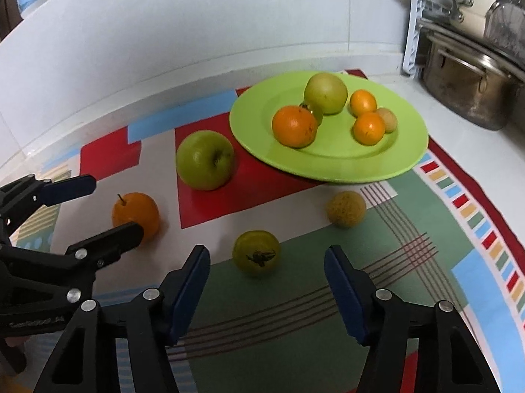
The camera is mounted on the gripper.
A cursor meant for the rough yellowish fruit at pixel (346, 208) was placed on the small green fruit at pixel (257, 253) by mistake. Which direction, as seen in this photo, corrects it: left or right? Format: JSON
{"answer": "right"}

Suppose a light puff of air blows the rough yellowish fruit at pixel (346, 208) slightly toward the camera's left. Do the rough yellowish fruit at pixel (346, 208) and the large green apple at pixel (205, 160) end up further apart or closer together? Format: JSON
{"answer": "closer together"}

